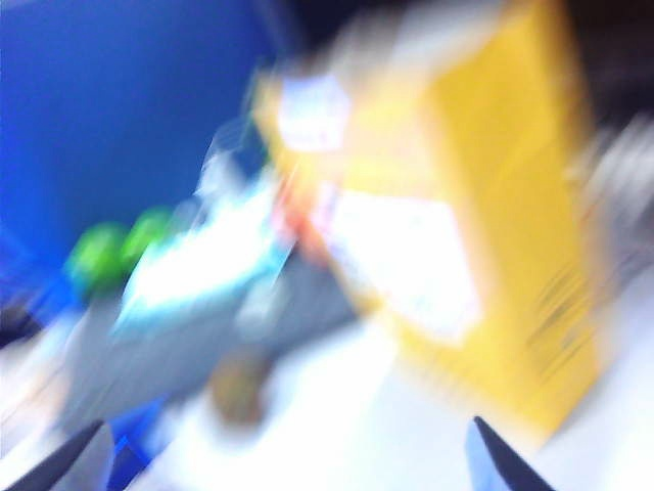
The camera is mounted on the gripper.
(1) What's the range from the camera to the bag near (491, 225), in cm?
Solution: Estimated at 22.8 cm.
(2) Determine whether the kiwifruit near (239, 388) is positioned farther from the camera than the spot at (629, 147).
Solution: No
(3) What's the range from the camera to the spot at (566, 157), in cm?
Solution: Roughly 24.7 cm.
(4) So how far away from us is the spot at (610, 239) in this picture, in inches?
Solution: 16.4 in or so.
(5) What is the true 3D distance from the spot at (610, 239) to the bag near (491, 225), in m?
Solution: About 0.254 m, straight-line.
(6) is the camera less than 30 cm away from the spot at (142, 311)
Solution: No
